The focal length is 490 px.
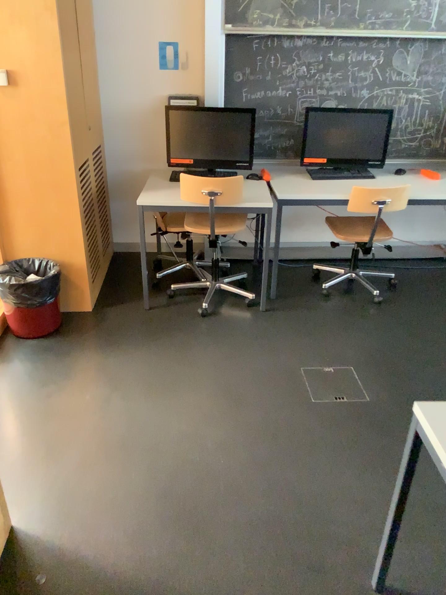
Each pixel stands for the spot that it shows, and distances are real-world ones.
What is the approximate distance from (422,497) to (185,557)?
0.92 metres

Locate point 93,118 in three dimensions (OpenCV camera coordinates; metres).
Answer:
(-0.83, -1.11, 3.18)

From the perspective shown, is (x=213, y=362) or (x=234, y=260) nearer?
(x=213, y=362)

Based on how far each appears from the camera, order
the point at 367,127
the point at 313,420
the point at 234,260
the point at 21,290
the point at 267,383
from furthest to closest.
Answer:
the point at 234,260 → the point at 367,127 → the point at 21,290 → the point at 267,383 → the point at 313,420

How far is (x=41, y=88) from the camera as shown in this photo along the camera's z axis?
102 inches

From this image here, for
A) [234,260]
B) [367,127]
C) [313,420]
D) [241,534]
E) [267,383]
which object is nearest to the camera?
[241,534]

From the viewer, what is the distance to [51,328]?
2.88 m

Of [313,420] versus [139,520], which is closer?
[139,520]

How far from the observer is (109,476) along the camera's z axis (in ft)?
6.40

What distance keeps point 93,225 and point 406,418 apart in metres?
2.21

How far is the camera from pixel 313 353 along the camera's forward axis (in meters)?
2.80

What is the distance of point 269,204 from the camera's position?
9.66 ft

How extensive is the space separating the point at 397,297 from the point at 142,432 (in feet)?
6.97

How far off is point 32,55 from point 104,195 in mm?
1126

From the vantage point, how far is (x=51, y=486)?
1.91 m

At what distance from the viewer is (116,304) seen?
10.7 feet

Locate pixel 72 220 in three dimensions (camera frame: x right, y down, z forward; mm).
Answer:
(-873, -408, 2867)

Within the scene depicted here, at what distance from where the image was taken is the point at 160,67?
139 inches

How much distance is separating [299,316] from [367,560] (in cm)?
170

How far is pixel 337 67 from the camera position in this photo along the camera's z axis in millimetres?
3455

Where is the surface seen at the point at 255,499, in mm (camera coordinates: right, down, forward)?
(127, 792, 1871)

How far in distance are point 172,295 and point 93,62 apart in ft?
5.32

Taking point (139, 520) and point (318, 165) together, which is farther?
point (318, 165)
